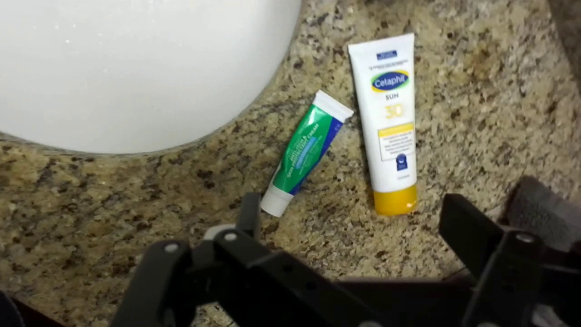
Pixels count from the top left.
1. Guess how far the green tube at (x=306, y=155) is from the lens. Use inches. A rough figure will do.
Approx. 12 inches.
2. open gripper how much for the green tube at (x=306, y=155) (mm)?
Approx. 32 millimetres.
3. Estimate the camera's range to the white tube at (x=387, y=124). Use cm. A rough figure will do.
Approx. 29 centimetres.
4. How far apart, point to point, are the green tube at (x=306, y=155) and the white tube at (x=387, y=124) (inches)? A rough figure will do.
Approx. 3 inches.
